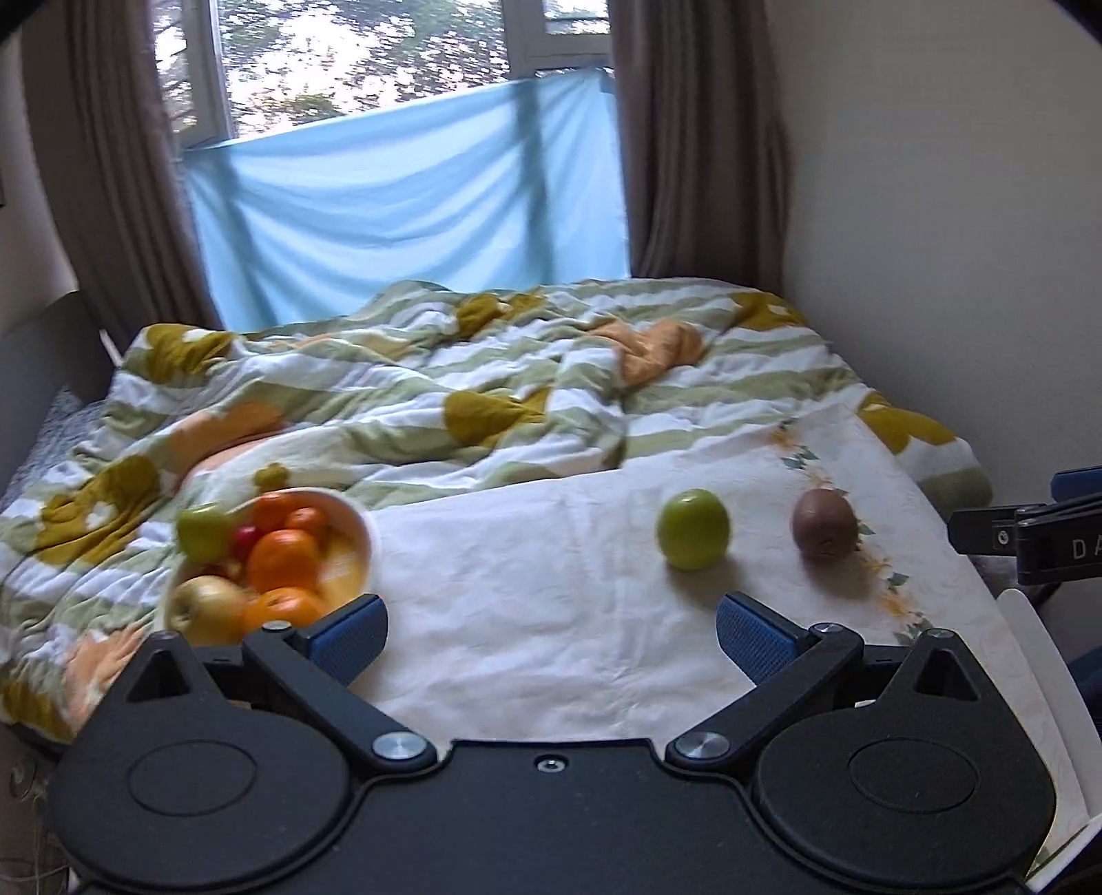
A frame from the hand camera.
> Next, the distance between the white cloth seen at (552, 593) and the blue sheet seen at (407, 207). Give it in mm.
Just about 1326 millimeters.
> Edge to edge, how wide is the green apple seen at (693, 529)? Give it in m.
Around 0.05 meters, I'd say.
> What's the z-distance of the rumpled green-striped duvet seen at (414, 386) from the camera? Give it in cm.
Approximately 83 centimeters.
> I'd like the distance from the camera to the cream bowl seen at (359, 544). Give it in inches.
Approximately 14 inches.
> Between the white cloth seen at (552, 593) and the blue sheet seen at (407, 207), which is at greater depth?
The blue sheet, it's more distant.
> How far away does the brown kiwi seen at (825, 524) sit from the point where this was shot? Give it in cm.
It's about 31 centimeters away.
